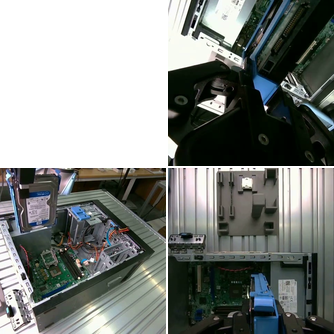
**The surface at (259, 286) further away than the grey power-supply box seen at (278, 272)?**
no

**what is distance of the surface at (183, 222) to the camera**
471 mm

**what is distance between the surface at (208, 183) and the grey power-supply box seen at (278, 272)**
381 mm

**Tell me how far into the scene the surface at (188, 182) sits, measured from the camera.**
470 mm

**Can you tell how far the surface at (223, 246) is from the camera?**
470 mm

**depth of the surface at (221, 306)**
451 mm

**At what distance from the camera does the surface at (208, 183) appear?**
471 mm

